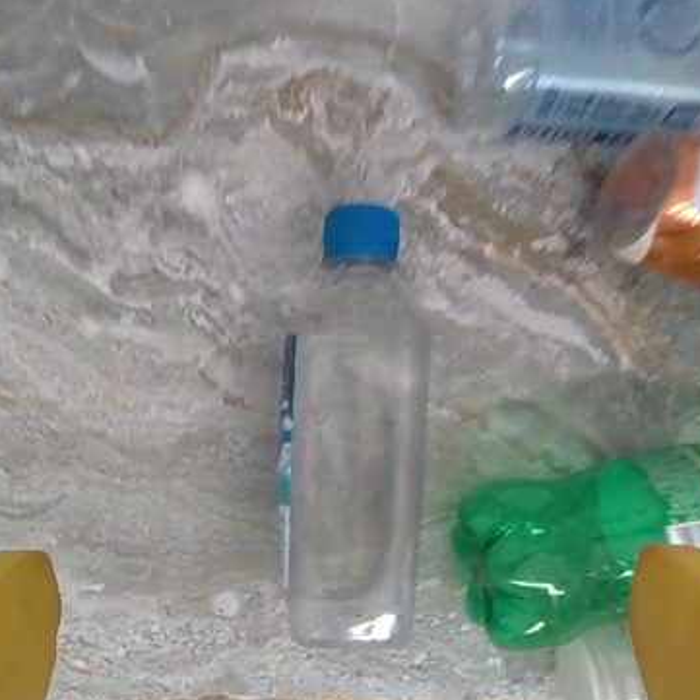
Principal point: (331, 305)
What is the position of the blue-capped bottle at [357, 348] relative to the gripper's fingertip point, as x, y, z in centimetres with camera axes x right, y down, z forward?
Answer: (0.8, -2.0, 17.7)
